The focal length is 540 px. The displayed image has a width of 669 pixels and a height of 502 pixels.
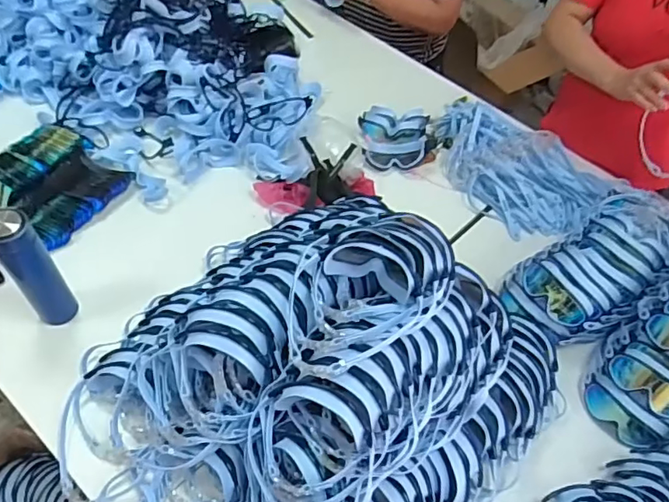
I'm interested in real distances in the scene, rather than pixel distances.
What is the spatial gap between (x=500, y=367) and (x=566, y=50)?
2.533 feet

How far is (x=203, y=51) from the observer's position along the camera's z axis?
50.96 inches

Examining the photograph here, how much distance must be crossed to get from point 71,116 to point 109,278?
439 millimetres

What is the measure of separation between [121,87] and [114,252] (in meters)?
0.41

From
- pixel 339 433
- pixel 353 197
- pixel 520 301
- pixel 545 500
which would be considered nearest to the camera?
pixel 339 433

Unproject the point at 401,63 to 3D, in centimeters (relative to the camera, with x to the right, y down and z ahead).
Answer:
(17.0, -47.8, 146.2)

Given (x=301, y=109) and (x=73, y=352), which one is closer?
(x=73, y=352)

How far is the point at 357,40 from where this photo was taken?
1.51 m

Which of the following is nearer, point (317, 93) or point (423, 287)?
point (423, 287)

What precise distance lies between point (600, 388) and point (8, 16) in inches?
57.31

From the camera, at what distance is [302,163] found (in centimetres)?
111.9

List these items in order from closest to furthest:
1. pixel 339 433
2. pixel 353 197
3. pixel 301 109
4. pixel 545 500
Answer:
pixel 339 433 < pixel 545 500 < pixel 353 197 < pixel 301 109

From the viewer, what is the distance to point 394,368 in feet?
2.27

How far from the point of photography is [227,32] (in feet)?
4.50

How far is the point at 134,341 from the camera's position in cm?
85.8

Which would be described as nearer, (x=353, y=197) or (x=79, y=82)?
(x=353, y=197)

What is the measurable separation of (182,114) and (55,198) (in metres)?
0.32

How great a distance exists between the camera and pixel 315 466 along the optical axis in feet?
2.18

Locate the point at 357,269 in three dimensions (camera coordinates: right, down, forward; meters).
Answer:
(0.032, 0.030, 0.788)

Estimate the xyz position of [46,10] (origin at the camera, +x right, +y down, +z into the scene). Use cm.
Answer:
(-65.1, -53.4, 125.1)

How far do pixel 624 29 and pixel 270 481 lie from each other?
1122mm

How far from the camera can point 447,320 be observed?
2.463ft

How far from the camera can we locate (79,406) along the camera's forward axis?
0.81m
